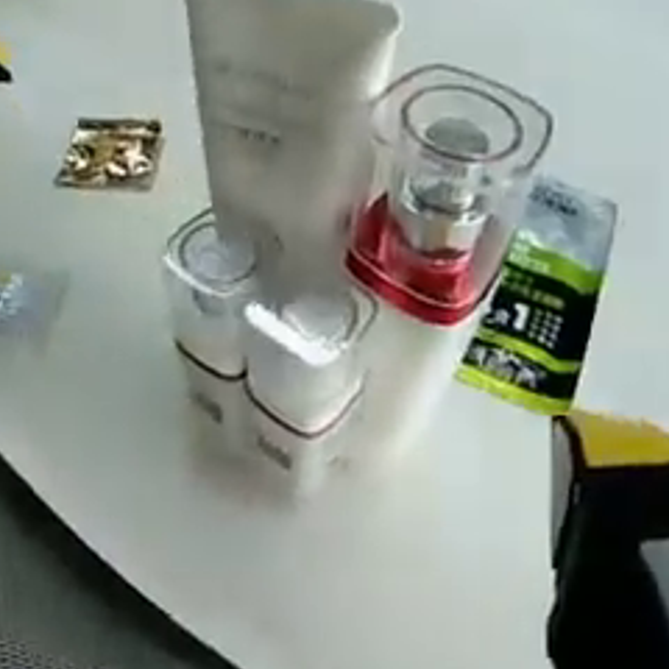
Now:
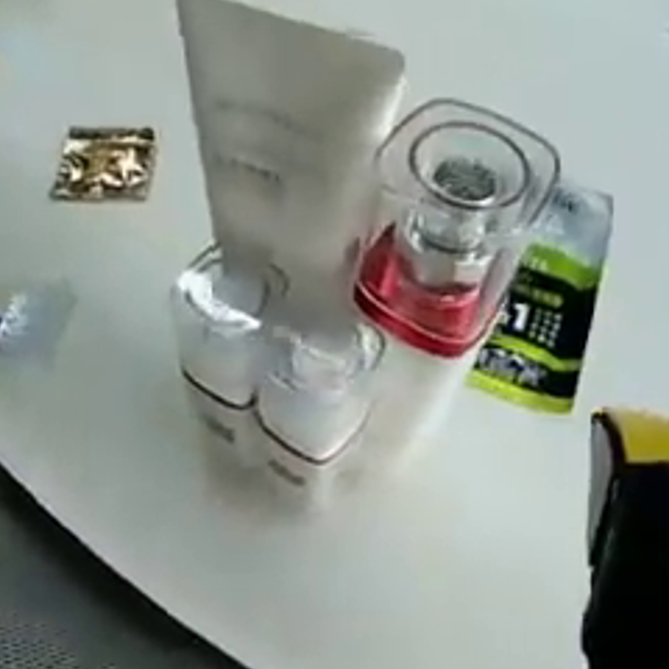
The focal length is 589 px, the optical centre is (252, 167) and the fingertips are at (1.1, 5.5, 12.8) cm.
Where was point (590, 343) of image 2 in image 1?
[589, 347]
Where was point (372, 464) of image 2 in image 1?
[362, 449]
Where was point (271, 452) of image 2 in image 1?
[260, 427]
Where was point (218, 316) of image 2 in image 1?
[211, 281]
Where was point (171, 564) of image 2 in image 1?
[158, 552]
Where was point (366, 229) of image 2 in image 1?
[360, 195]
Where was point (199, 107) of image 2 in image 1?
[199, 72]
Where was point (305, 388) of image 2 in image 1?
[295, 351]
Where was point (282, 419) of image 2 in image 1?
[272, 388]
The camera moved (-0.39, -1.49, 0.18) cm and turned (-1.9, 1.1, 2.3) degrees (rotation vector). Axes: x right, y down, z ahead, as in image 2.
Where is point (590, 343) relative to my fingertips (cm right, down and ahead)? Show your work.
In image 1: (589, 347)
Lens distortion: too large to triangulate
Estimated depth ≈ 25.3 cm
Right of the camera ≈ 17.1 cm
Down from the camera ≈ 8.9 cm
Offset = (right, down, depth) − fingertips = (17.1, 8.9, 25.3) − (1.1, 5.5, 12.8) = (16.0, 3.4, 12.5) cm
Between the fingers? no
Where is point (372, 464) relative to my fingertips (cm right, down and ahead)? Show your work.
In image 1: (362, 449)
Lens distortion: too large to triangulate
Estimated depth ≈ 20.9 cm
Right of the camera ≈ 4.8 cm
Down from the camera ≈ 11.8 cm
Offset = (right, down, depth) − fingertips = (4.8, 11.8, 20.9) − (1.1, 5.5, 12.8) = (3.7, 6.3, 8.1) cm
Between the fingers? no
